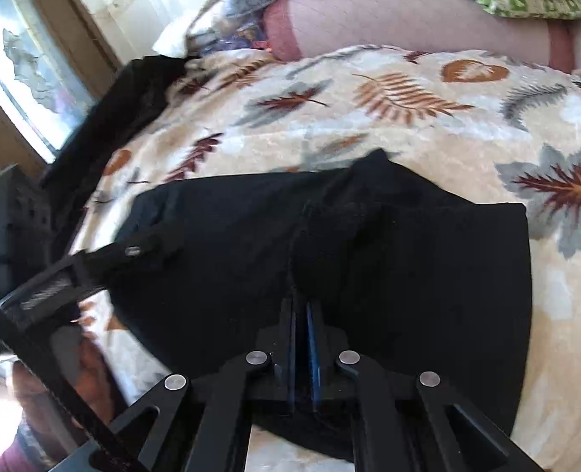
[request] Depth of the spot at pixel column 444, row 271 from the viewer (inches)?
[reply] I'd say 5.5 inches.
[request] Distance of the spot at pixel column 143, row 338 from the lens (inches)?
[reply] Its depth is about 6.8 inches.
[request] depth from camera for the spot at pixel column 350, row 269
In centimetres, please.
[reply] The depth is 16.2 centimetres.
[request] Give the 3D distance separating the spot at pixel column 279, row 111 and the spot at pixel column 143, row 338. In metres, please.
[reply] roughly 0.330 metres
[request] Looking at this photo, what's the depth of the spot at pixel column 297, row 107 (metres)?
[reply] 0.335 metres, roughly.
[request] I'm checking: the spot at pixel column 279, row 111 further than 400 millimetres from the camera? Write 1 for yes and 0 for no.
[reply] 0
